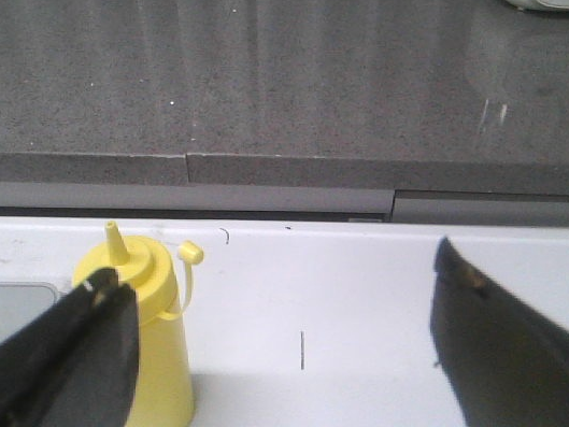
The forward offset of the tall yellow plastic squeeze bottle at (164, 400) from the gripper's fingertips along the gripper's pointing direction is nineteen centimetres.
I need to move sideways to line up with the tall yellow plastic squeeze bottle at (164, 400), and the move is eight centimetres left.
